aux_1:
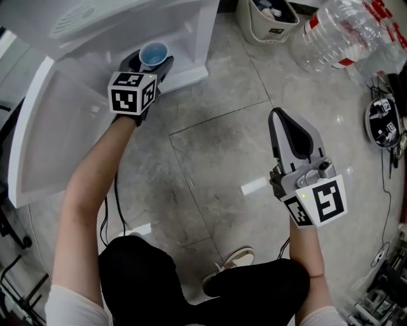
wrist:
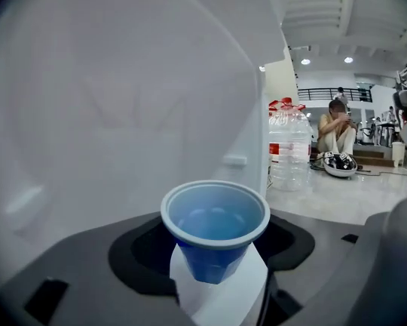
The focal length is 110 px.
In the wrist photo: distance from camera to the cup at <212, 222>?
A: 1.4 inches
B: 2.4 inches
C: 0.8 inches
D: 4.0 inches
D
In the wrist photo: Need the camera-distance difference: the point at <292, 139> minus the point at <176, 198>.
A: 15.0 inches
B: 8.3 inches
A
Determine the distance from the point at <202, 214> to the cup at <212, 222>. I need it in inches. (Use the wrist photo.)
0.5 inches
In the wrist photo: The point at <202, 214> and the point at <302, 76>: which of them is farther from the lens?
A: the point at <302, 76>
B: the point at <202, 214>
A
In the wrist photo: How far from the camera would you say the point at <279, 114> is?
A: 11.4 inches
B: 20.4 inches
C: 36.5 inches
B
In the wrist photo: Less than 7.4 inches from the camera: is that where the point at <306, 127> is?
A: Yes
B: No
B
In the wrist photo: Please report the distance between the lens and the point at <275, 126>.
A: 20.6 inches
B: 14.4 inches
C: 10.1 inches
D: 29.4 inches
A
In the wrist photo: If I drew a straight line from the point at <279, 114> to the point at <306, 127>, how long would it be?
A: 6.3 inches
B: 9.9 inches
A
